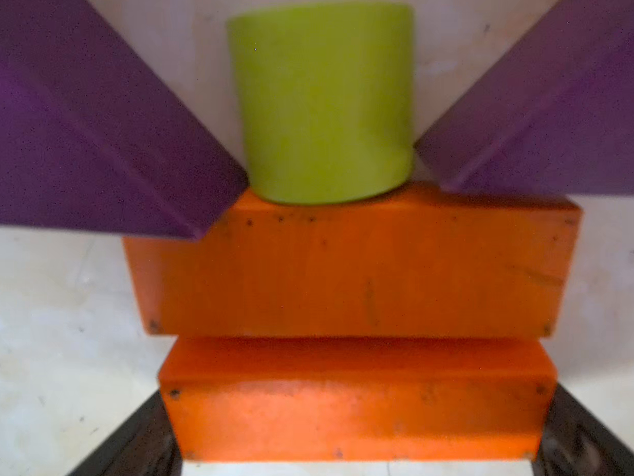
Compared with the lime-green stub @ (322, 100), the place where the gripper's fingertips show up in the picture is lower.
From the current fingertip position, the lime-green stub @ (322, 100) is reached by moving 4 millimeters left, 76 millimeters up and 3 millimeters back.
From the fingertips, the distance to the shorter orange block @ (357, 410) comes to 18 millimeters.
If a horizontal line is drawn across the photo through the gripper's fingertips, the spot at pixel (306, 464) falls below it.
